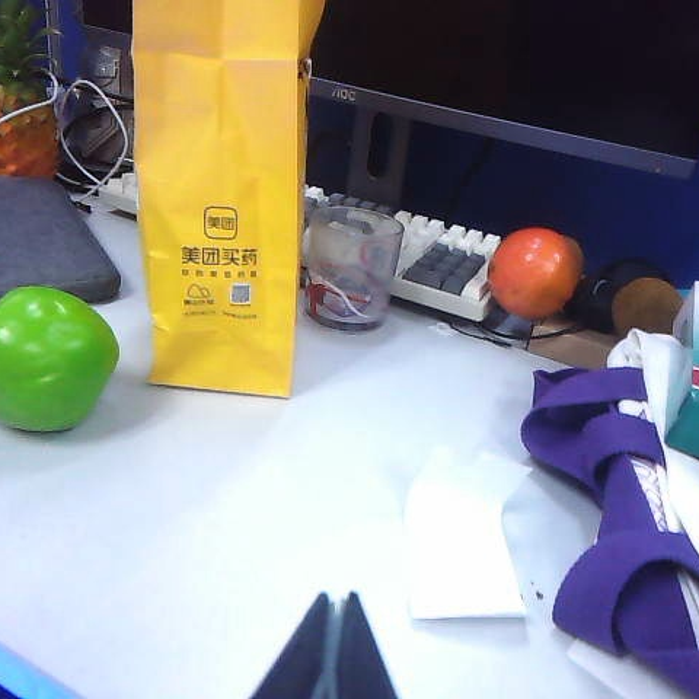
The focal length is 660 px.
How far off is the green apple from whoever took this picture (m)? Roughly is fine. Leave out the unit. 0.35
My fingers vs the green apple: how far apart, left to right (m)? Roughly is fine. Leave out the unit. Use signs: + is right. -0.18
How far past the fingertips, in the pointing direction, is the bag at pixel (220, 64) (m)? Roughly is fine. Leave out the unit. 0.32
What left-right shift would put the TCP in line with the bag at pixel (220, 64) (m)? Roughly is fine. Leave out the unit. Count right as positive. -0.09
